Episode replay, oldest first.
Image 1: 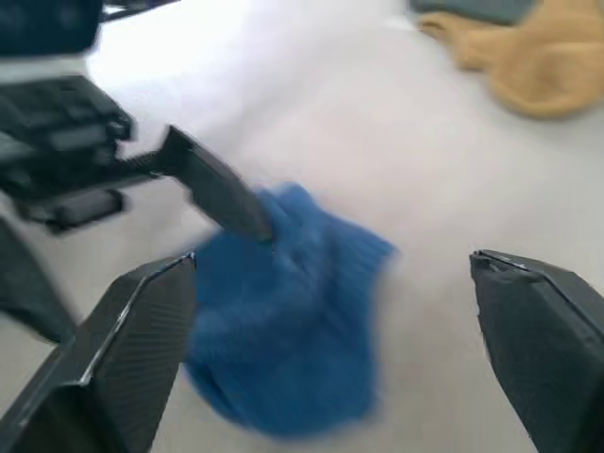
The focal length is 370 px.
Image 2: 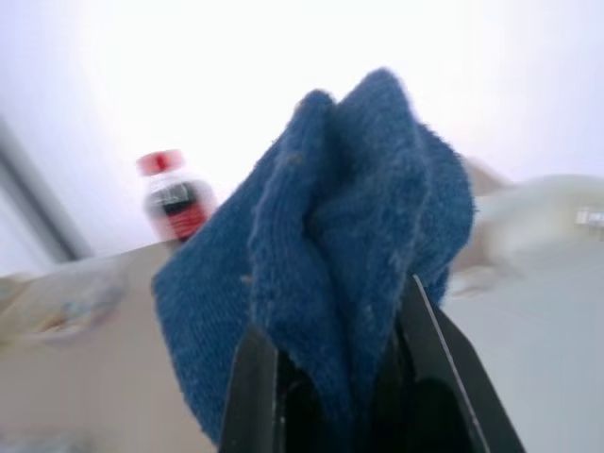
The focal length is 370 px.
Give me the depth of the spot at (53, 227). 76.1 centimetres.
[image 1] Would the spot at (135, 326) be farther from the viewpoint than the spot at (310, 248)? No.
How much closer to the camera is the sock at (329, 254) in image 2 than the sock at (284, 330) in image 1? 7.5 centimetres.
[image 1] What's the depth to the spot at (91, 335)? 6.1 centimetres.
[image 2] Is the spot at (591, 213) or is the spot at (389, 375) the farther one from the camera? The spot at (591, 213).
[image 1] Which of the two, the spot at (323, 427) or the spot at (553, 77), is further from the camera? The spot at (553, 77).
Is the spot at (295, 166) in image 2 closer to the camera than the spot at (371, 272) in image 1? Yes.
